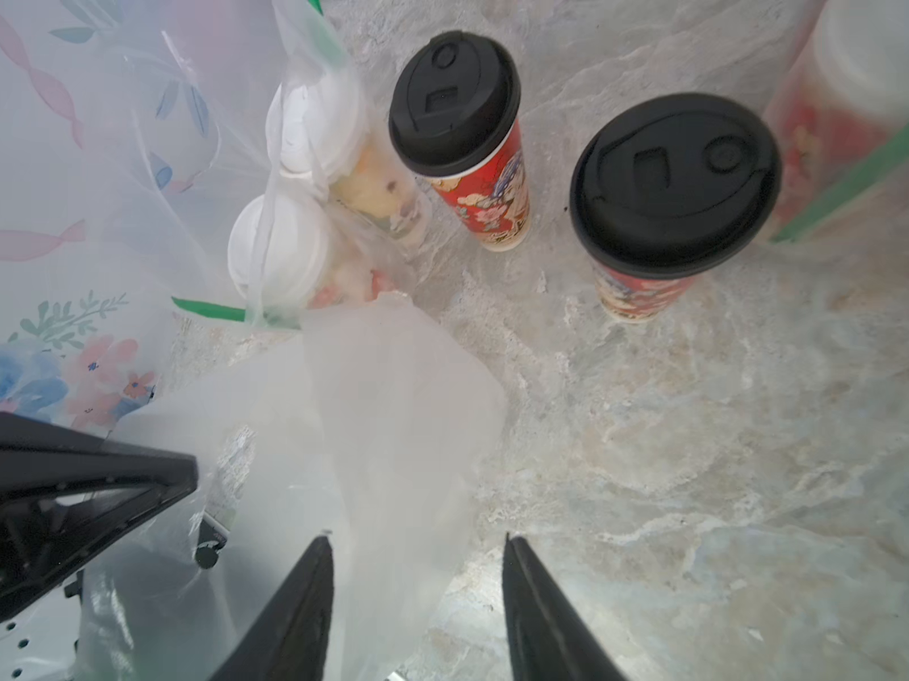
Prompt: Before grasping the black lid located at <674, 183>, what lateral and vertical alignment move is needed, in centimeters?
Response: right 11.5 cm and up 7.0 cm

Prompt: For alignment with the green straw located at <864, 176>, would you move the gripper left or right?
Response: right

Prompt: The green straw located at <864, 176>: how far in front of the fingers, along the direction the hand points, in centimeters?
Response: about 14.3 cm

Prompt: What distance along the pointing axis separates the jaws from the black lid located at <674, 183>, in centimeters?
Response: about 12.8 cm

